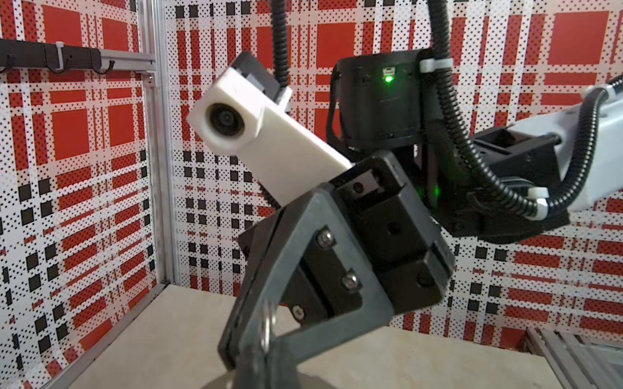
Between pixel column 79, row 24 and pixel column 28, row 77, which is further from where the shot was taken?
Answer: Pixel column 79, row 24.
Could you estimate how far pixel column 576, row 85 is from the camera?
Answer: 59.0 centimeters.
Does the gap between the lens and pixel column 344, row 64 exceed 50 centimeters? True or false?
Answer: False.
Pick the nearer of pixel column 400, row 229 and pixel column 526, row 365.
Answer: Pixel column 400, row 229.
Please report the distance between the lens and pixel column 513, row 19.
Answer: 57.4 centimeters.
